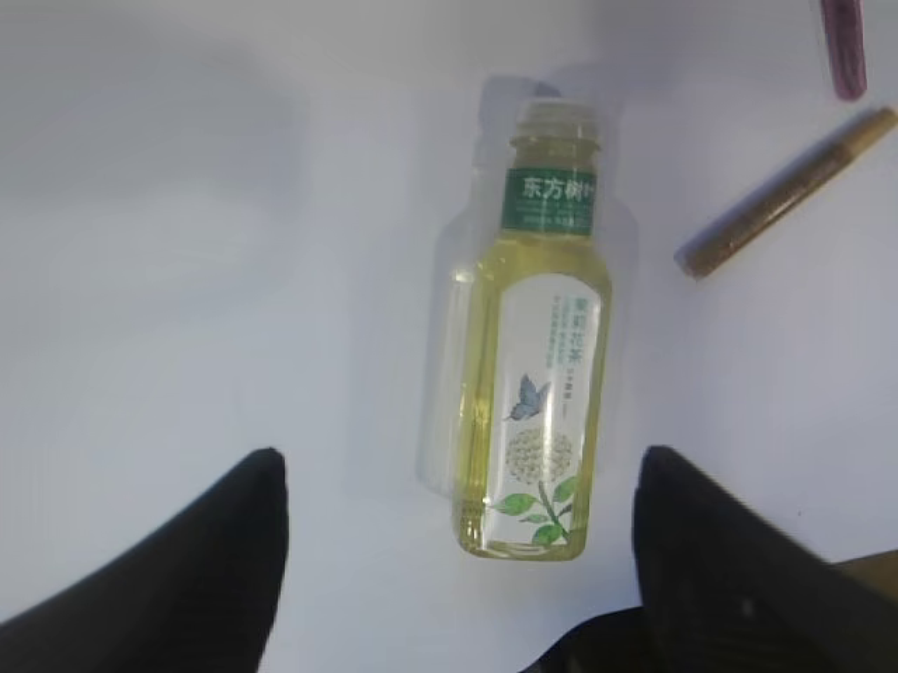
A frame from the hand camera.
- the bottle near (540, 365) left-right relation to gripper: Right
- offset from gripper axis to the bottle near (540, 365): Right: 0.035 m / down: 0.051 m
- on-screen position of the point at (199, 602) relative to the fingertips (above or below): Below
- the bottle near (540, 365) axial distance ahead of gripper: 0.161 m
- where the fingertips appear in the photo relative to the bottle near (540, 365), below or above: Below
